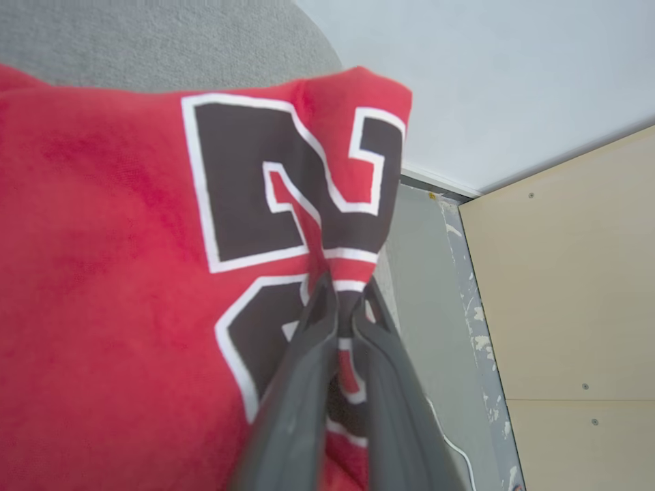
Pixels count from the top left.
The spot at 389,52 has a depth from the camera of 47.2 cm.
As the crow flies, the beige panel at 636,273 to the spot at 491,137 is 44.3 cm.
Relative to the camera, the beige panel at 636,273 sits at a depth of 66.1 cm.
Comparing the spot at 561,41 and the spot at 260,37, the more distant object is the spot at 561,41.
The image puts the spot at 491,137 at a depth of 69.9 cm.
